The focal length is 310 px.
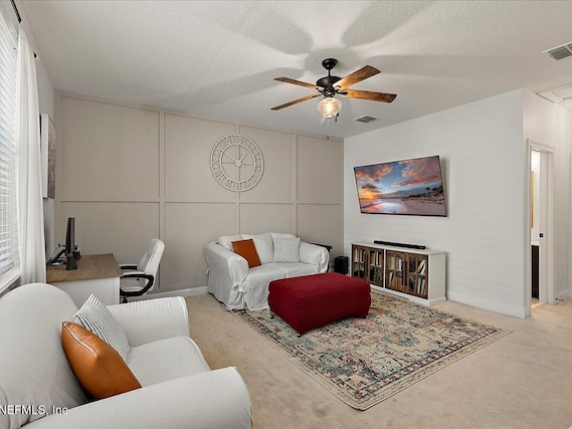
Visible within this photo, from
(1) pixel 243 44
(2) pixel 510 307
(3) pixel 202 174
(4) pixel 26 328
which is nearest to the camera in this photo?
(4) pixel 26 328

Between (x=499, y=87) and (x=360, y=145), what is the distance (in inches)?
94.4

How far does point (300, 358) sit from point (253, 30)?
2.69 metres

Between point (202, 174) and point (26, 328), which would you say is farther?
point (202, 174)

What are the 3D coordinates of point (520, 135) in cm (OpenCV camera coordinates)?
(271, -92, 365)

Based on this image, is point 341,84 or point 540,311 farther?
point 540,311

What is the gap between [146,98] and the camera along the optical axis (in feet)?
12.7

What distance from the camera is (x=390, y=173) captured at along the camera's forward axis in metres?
4.97

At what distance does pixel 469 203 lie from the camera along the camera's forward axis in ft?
13.5

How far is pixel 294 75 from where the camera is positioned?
3.22 m

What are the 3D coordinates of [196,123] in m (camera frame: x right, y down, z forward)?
(-1.31, -1.34, 4.49)

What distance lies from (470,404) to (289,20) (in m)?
2.95

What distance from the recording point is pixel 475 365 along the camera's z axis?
256 centimetres

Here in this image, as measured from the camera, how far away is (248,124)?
4896 millimetres

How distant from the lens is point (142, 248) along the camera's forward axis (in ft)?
13.5

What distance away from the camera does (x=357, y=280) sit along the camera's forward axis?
3526 millimetres

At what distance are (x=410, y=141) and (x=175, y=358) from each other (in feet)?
14.6

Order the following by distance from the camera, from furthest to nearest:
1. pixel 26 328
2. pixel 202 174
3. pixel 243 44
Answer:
1. pixel 202 174
2. pixel 243 44
3. pixel 26 328

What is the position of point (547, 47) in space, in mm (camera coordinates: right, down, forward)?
(2226, -1424, 2696)

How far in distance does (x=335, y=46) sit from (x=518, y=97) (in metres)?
2.46

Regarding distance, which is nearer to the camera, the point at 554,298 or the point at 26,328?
the point at 26,328

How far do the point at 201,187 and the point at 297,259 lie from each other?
5.90 feet

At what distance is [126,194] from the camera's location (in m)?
4.02
